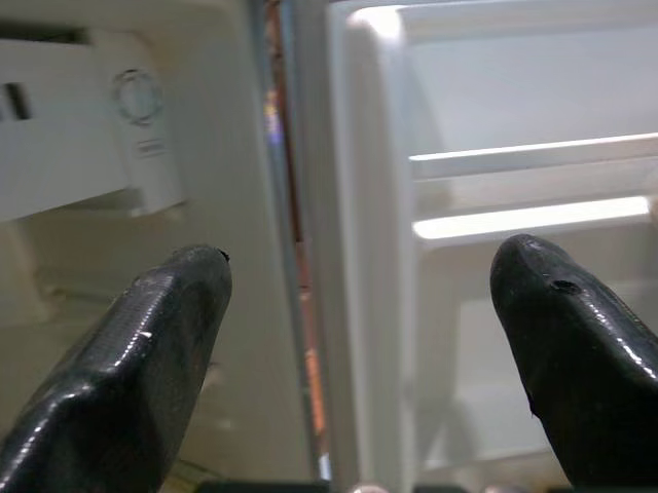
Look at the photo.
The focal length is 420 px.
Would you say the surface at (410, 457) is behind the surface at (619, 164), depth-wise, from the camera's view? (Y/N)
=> Y
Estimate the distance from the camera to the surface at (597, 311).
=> Approx. 6.5 cm
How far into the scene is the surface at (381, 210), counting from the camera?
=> Approx. 23.6 cm
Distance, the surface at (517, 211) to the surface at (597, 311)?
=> Approx. 23.1 cm
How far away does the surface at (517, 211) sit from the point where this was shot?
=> Approx. 27.9 cm
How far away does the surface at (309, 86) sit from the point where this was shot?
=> Approx. 26.9 cm
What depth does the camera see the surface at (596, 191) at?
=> Approx. 27.3 cm
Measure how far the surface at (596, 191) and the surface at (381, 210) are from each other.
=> Approx. 15.1 cm
